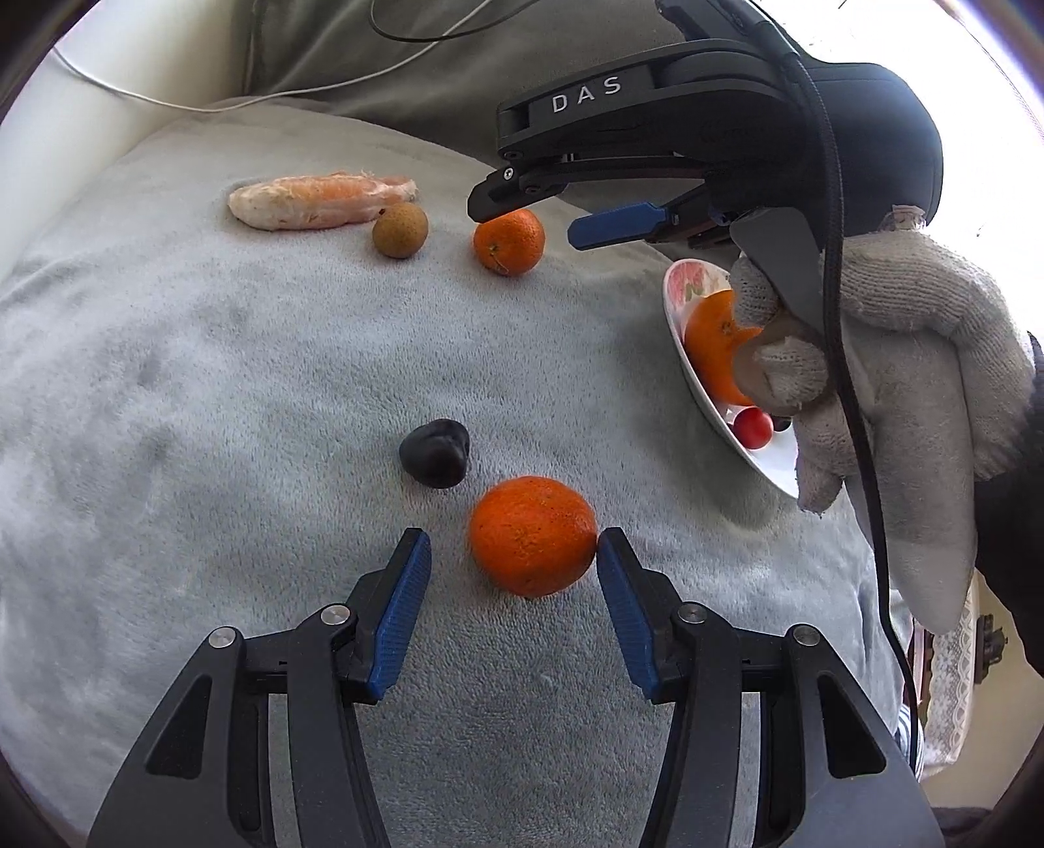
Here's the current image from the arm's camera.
Width across the tangerine at (530, 531), please. Use centimetres. A rough figure will do. Tell me briefly. Answer: About 4 centimeters across.
dist the grey blanket at (212, 390) to the tangerine at (530, 531)? Use centimetres. A rough figure will do. Tell me briefly. Answer: I get 12 centimeters.
How far is the tangerine at (530, 531) from where the picture was taken? Use centimetres. A rough figure will do. Tell me briefly. Answer: The depth is 11 centimeters.
